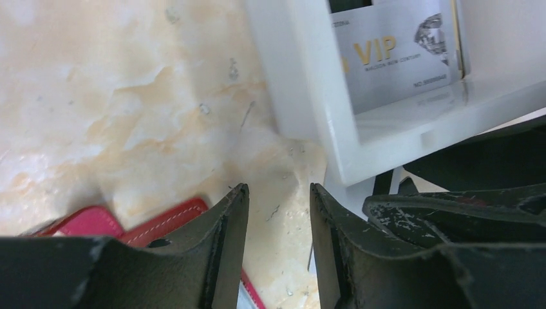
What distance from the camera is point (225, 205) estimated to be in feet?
0.368

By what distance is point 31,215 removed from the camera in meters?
0.125

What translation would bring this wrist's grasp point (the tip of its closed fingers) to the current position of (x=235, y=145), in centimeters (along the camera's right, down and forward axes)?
(-2.3, -2.4, 0.0)

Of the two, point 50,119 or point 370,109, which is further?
point 370,109

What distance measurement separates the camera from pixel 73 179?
0.129 m

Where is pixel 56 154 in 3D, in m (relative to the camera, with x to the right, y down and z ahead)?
(-0.101, 0.000, 0.125)

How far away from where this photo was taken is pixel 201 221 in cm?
9.4

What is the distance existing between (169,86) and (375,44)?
119mm

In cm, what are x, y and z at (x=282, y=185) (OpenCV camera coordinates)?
(0.3, 1.8, 16.0)

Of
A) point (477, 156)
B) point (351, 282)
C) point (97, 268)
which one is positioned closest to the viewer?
point (97, 268)

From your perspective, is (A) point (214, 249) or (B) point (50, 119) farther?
(B) point (50, 119)

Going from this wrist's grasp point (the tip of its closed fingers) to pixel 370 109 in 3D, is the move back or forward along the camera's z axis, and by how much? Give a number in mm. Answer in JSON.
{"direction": "forward", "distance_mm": 18}

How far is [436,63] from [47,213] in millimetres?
234

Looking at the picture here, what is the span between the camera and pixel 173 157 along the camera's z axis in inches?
5.53

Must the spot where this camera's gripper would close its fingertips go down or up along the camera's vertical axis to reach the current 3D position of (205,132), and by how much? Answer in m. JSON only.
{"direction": "up", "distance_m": 0.031}

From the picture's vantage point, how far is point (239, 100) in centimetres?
14.7

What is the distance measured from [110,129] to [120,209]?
0.040m

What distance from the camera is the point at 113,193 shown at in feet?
0.441

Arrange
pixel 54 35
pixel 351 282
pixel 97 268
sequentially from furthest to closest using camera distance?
pixel 54 35 → pixel 351 282 → pixel 97 268

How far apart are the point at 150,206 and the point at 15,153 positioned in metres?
0.061

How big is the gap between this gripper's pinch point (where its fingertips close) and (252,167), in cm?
1.9

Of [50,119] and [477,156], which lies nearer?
[50,119]

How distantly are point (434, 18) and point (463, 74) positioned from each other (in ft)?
0.142

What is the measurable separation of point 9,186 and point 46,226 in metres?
0.023

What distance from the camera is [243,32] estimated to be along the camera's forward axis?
0.143m

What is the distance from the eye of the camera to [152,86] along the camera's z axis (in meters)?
0.134

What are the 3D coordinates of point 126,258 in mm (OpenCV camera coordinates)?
(-21, 14, 38)
